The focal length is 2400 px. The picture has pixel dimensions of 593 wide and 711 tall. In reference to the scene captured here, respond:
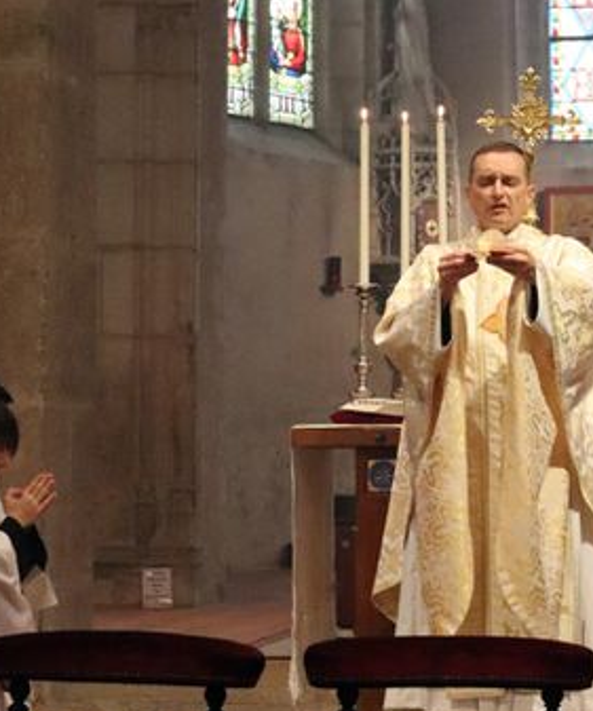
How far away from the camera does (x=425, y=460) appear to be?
306 inches

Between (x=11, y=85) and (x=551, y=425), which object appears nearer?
(x=551, y=425)

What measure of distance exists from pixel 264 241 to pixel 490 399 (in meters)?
9.85

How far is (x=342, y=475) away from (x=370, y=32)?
344 cm

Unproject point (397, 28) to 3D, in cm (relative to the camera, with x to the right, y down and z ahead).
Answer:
(78, -253, 1851)

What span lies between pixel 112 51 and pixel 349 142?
4.11 metres

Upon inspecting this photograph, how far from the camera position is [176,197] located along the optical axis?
1461 cm

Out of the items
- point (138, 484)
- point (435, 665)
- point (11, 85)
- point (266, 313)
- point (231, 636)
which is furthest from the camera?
point (266, 313)

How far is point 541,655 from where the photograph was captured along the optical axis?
4.76 m

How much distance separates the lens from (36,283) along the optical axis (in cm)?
962

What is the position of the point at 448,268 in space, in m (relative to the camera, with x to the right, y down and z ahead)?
(0.48, -0.27, 7.52)

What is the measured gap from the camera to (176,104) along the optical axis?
1458 centimetres

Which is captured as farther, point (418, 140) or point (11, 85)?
point (418, 140)

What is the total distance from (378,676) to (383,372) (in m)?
14.0

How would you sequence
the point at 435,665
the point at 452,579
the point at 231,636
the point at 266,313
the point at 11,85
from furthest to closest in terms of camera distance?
the point at 266,313 → the point at 231,636 → the point at 11,85 → the point at 452,579 → the point at 435,665

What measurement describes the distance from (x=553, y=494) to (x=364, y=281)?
101cm

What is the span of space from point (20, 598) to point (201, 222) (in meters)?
7.63

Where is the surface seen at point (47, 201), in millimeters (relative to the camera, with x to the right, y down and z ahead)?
(-995, -617, 9677)

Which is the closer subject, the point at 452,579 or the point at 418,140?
the point at 452,579

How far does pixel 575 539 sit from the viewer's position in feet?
25.2

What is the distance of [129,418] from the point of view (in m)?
14.6

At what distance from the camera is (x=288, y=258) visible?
17.8 meters

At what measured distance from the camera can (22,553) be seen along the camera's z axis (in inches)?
316
